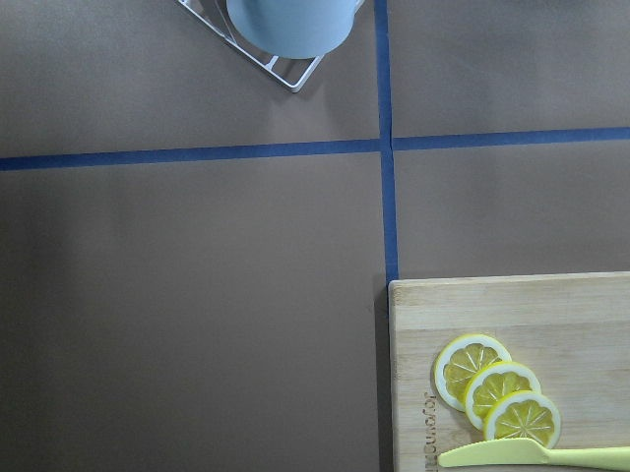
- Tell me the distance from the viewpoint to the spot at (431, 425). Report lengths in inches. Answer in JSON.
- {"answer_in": 13.7}
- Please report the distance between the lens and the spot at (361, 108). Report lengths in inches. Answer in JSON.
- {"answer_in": 14.1}
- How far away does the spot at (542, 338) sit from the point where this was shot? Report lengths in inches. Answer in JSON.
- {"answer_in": 13.6}
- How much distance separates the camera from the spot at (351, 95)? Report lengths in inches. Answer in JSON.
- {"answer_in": 14.0}
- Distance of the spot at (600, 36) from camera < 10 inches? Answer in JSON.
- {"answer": false}
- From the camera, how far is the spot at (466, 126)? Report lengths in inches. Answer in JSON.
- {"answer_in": 14.0}
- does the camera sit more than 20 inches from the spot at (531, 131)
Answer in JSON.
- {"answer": false}
